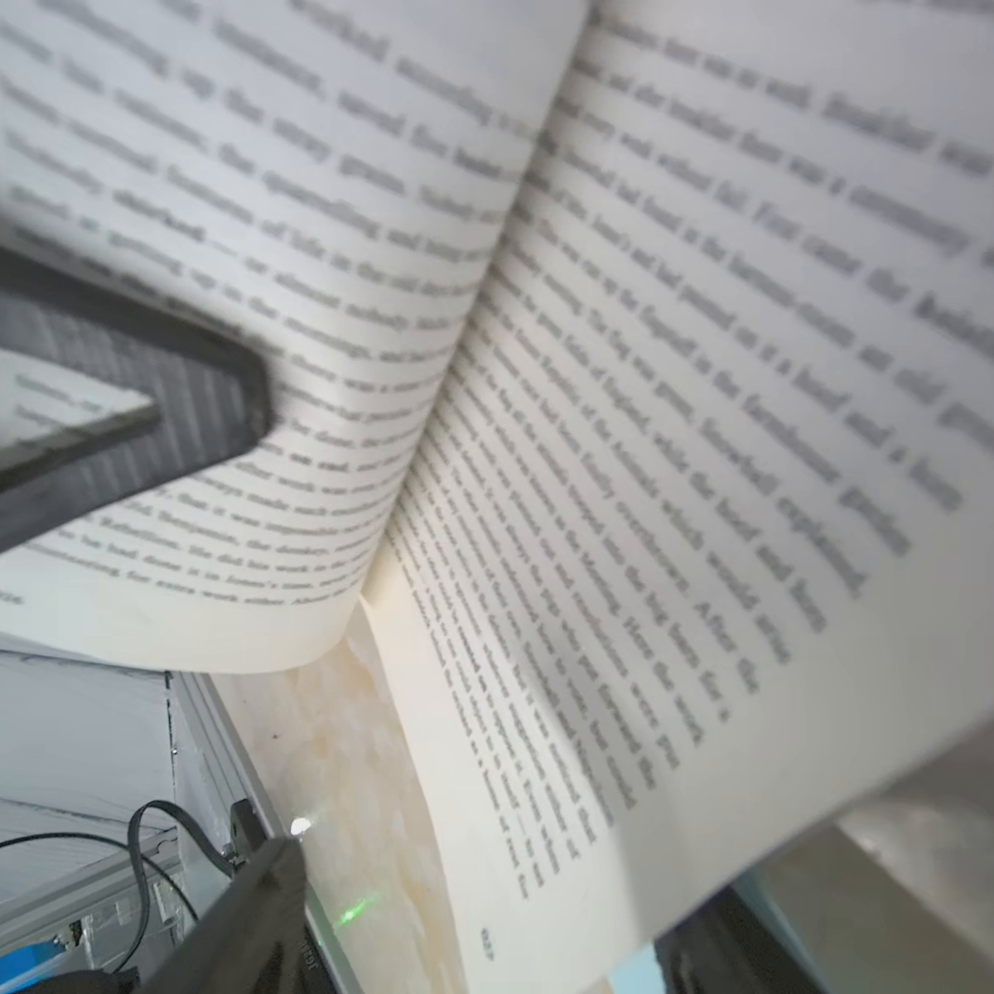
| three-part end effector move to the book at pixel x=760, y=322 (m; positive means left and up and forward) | -0.04, 0.08, 0.02 |
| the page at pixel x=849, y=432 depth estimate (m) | 0.07 |
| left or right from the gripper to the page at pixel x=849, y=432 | right |
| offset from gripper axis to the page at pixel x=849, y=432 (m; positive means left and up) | -0.05, 0.06 |
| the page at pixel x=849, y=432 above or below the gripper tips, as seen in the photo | above |
